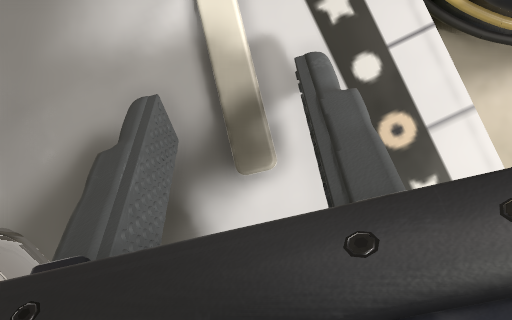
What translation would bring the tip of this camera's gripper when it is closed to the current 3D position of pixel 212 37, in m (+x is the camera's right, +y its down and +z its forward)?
(-0.008, -0.025, 0.014)

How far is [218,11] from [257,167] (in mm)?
59

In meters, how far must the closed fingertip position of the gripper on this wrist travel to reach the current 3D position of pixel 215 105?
0.02

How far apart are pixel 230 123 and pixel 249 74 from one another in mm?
19

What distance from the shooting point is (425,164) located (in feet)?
0.55

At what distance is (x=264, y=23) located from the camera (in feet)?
0.57

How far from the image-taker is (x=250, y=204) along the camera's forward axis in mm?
175

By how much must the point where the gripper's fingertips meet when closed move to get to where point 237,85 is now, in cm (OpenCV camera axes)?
(0.1, -0.7, 1.4)

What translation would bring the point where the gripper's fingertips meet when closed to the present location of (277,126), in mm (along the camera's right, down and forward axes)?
(16, 7, 19)

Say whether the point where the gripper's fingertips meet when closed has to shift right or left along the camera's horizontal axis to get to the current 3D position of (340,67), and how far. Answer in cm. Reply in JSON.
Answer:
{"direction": "right", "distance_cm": 3.9}

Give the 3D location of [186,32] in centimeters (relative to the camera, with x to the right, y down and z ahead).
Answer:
(-2.7, -4.9, 17.6)

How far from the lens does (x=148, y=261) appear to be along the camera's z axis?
0.07 metres

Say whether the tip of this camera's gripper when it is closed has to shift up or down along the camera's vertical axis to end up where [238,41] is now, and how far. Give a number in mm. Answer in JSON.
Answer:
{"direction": "up", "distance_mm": 24}

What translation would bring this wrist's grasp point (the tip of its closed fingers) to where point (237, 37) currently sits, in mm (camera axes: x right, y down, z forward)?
(1, -25, 13)

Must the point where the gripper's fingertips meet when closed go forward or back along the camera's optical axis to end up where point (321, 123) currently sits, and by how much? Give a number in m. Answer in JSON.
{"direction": "back", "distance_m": 0.043}

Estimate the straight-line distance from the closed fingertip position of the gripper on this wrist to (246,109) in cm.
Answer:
1.4

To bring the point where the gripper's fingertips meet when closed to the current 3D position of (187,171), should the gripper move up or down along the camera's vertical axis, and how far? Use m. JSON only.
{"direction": "down", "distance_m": 0.025}

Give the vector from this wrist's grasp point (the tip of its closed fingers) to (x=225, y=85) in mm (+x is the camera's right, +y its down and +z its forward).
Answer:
(-4, -8, 14)

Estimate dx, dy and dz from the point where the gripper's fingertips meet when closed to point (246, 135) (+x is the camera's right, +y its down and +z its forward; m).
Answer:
(0.004, 0.011, 0.014)
